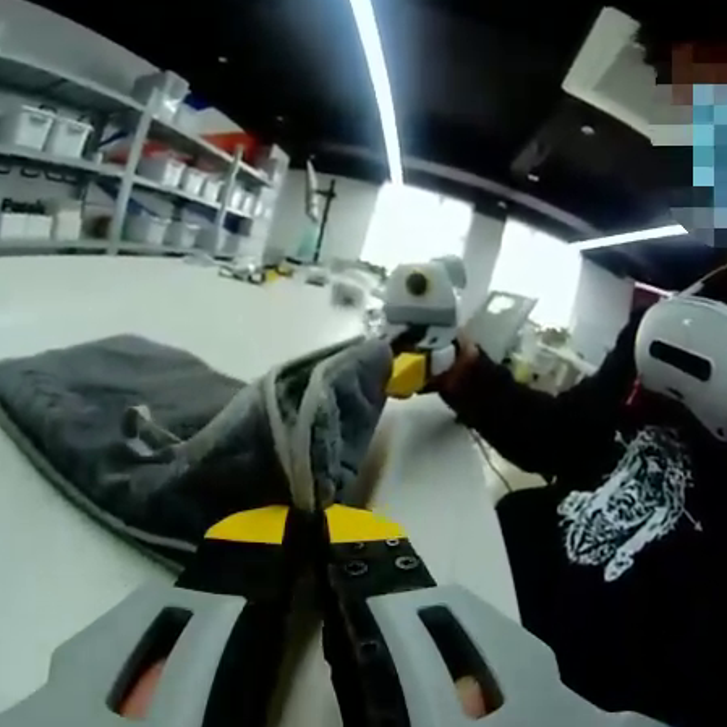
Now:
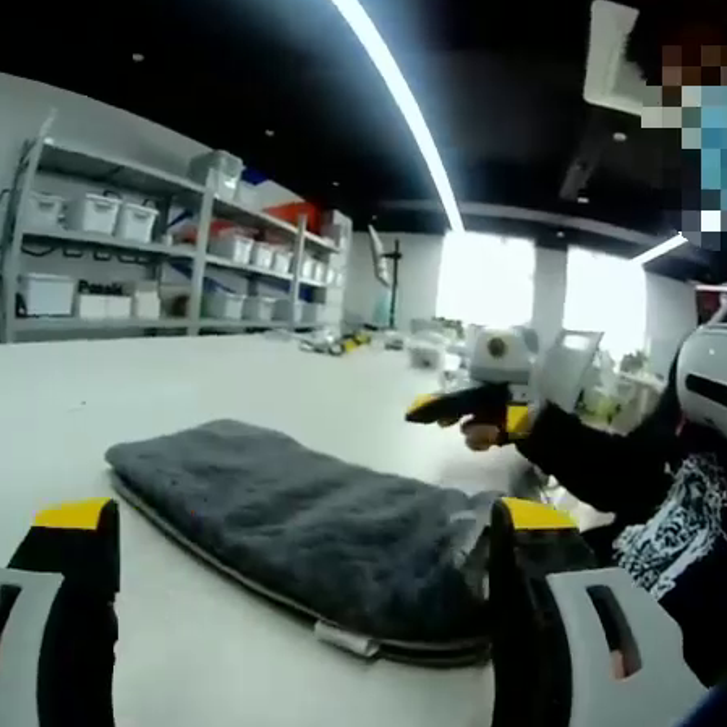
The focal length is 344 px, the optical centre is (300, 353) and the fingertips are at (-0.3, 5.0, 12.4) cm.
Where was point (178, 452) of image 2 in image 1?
[67, 370]
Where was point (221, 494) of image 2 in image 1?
[106, 421]
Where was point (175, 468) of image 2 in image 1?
[58, 388]
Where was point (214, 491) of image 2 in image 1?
[99, 416]
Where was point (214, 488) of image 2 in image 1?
[100, 412]
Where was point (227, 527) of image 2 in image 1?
[107, 461]
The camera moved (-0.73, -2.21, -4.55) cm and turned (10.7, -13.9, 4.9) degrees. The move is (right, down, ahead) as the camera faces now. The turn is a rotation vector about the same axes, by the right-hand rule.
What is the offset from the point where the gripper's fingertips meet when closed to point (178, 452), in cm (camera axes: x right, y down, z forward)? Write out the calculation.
Match in image 1: (67, 370)
Lens distortion: too large to triangulate
Depth ≈ 29.7 cm
Right of the camera ≈ -11.3 cm
Down from the camera ≈ 9.2 cm
Offset = (right, down, depth) − fingertips = (-11.3, 9.2, 29.7) − (-0.3, 5.0, 12.4) = (-11.0, 4.2, 17.3) cm
Between the fingers? no
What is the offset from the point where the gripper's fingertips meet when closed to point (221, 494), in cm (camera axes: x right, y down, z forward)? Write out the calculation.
Match in image 1: (106, 421)
Lens distortion: too large to triangulate
Depth ≈ 23.7 cm
Right of the camera ≈ -6.0 cm
Down from the camera ≈ 10.5 cm
Offset = (right, down, depth) − fingertips = (-6.0, 10.5, 23.7) − (-0.3, 5.0, 12.4) = (-5.7, 5.5, 11.3) cm
Between the fingers? no
